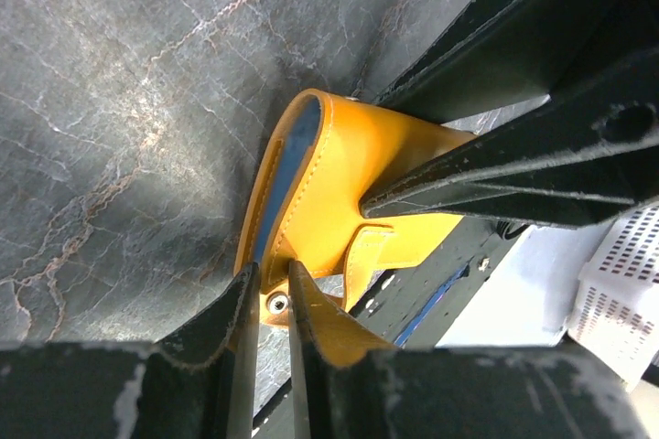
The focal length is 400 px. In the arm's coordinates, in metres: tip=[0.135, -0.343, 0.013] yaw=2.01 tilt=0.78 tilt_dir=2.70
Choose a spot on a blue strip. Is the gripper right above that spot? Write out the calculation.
Blue strip: pixel (458, 274)
Spot straight below the gripper: (259, 261)
Error right in the image: about 0.171 m
Error up in the image: about -0.071 m
Image right, in the arm's axes = (cos(yaw), sin(yaw)) = (cos(2.01), sin(2.01)) = (-0.425, 0.905)
Image up, in the arm's axes = (-sin(yaw), cos(yaw)) = (-0.905, -0.425)
Move = error right * image right + error up * image up = 0.171 * (-0.425, 0.905) + (-0.071) * (-0.905, -0.425) = (-0.008, 0.185) m
New position = tip + move = (0.135, -0.343) + (-0.008, 0.185) = (0.127, -0.158) m
Distance to move = sqrt((-0.008)^2 + 0.185^2) = 0.185 m
Lined up (within 0.02 m)? 0.185 >= 0.02, so no
